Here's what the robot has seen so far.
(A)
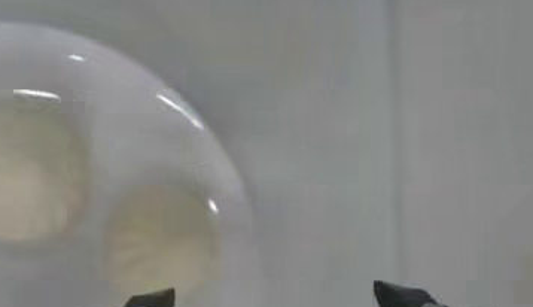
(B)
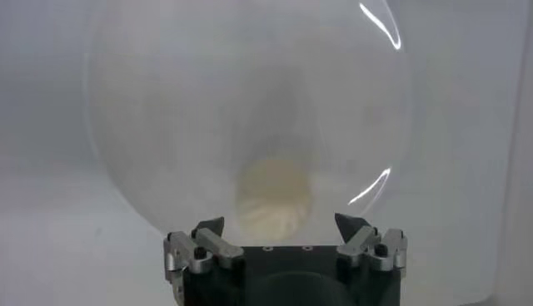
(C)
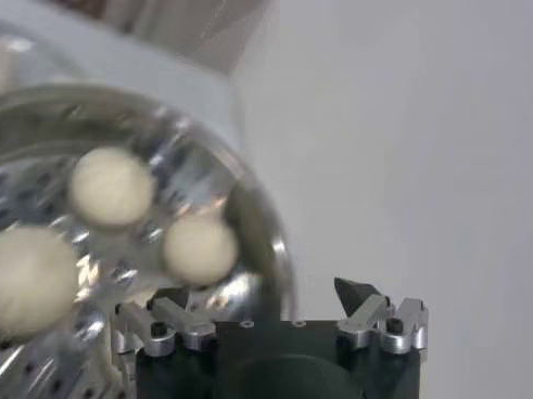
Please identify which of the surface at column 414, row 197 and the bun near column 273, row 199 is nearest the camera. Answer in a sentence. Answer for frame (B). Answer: The closer one is the bun near column 273, row 199.
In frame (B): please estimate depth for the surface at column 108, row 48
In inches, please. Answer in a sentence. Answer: The surface at column 108, row 48 sits about 8.8 inches away.
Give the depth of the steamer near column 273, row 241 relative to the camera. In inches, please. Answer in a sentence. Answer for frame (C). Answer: It's 14.7 inches away.
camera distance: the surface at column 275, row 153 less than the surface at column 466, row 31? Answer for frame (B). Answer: Yes
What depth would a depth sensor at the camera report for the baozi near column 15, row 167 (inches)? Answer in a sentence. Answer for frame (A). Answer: Its depth is about 11.4 inches.
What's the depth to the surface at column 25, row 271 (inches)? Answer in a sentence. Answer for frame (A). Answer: It's 11.2 inches away.
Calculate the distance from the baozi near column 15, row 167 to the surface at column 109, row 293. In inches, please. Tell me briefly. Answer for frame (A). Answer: Estimated: 3.9 inches.
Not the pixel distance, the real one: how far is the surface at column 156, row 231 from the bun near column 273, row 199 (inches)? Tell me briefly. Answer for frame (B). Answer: 4.8 inches
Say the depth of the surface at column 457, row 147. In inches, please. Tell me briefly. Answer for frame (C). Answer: Depth: 17.6 inches.
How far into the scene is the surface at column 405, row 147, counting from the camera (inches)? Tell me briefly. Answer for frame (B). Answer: About 12.6 inches from the camera.
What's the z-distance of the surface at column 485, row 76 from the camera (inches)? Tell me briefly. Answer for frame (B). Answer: Depth: 13.5 inches.
